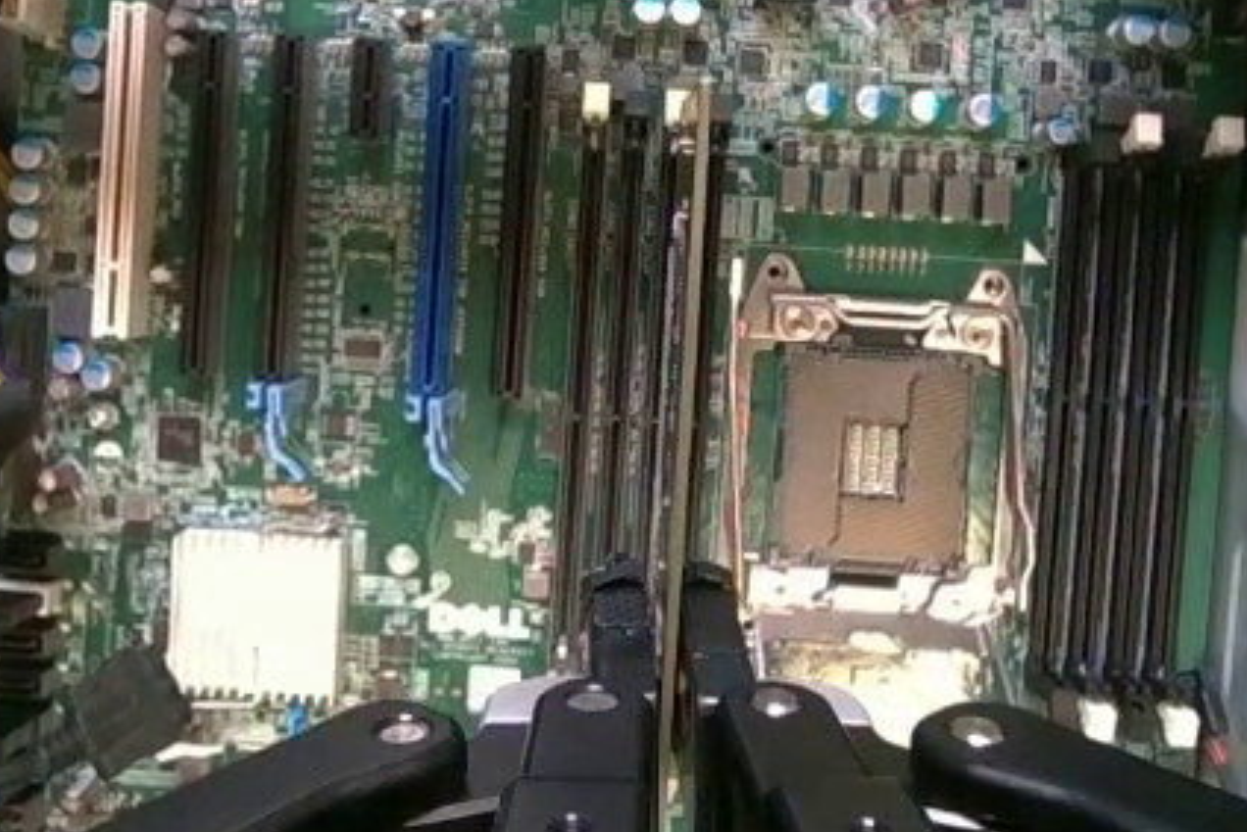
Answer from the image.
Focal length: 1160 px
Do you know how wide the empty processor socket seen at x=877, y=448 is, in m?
0.049 m
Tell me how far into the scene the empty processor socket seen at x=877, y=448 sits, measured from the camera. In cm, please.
29.9 cm
